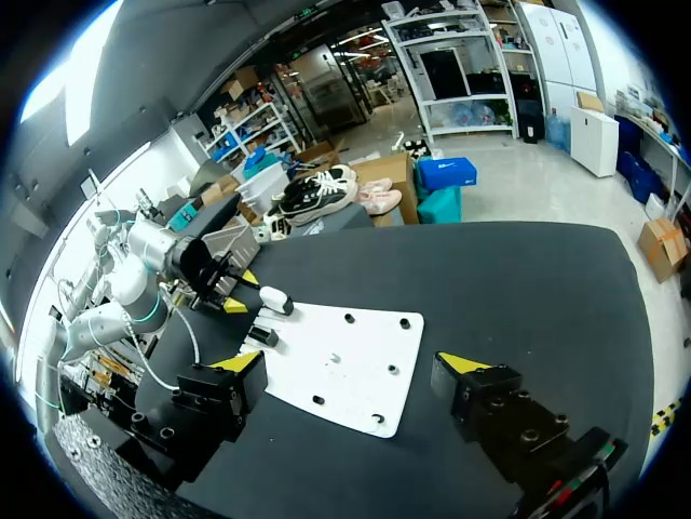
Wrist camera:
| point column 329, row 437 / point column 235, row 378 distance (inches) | 8.8 |
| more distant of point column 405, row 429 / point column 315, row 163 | point column 315, row 163 |
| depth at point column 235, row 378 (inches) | 2.7 |
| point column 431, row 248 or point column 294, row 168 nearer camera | point column 431, row 248 |
